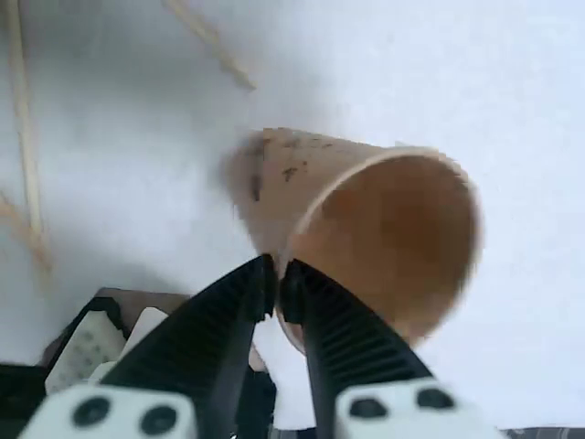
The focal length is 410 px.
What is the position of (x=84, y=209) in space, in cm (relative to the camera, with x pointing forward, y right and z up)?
(21.2, -11.1, 0.5)

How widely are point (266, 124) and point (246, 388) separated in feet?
0.52

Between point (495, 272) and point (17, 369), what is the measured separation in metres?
0.28

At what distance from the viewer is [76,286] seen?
227 millimetres

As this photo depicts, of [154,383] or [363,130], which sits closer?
[154,383]

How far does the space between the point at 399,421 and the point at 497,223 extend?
0.18m

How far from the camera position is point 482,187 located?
0.22 m

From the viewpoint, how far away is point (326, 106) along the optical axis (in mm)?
201

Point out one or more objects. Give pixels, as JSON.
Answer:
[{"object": "held cup", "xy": [366, 229]}]

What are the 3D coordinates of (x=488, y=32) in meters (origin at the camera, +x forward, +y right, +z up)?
(0.193, 0.088, 0.087)

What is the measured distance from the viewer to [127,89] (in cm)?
19.3

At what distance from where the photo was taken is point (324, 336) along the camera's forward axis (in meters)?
0.10

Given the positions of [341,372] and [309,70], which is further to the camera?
[309,70]

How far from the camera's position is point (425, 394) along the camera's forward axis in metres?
0.08

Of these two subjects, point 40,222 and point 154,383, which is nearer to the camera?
point 154,383

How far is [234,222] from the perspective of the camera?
220mm

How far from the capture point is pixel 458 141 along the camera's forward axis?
211 mm

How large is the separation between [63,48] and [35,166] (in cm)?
5.9
